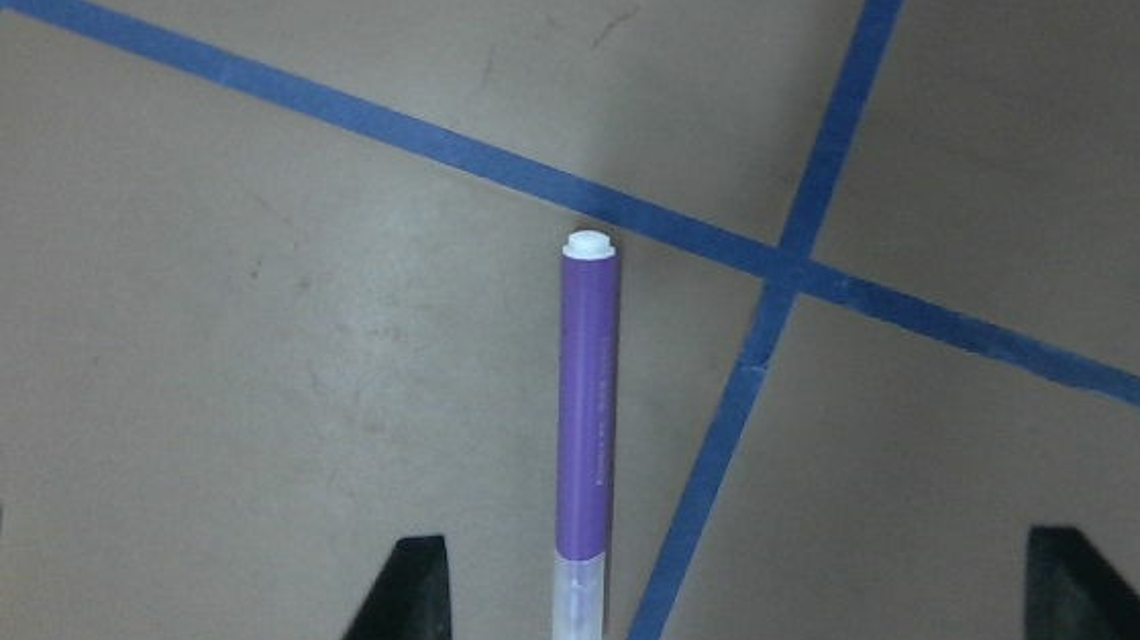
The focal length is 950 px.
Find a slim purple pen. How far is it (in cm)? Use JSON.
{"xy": [586, 382], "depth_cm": 27.4}
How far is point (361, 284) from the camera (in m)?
0.28
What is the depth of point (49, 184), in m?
0.28
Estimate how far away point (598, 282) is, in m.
0.27
